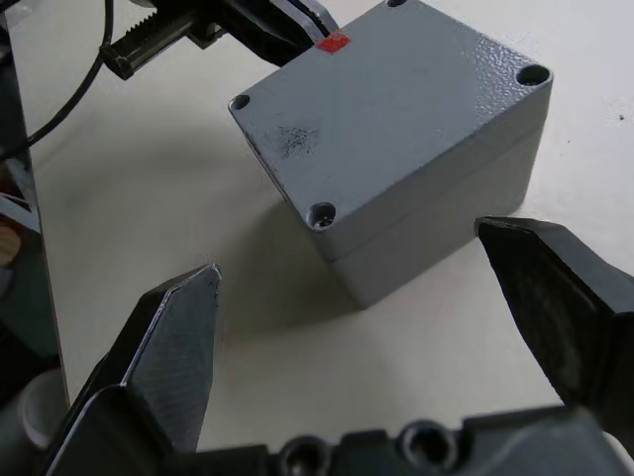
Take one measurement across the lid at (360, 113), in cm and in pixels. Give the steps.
Physical size ≈ 8.1 cm
Endpoints: (270, 173), (483, 34)
Size in the image = √((483 − 270)² + (173 − 34)²) = 254 px
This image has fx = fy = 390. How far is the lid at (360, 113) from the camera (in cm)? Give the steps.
Distance from the camera = focal length × physical size / size in the image = 390 × 8.1 / 254 = 12.4 cm
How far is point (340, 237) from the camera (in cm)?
11.5
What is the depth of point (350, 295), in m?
0.145
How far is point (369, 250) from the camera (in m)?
0.129
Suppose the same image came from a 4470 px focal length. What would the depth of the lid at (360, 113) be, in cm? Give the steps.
Distance from the camera = focal length × physical size / size in the image = 4470 × 8.1 / 254 = 142.5 cm
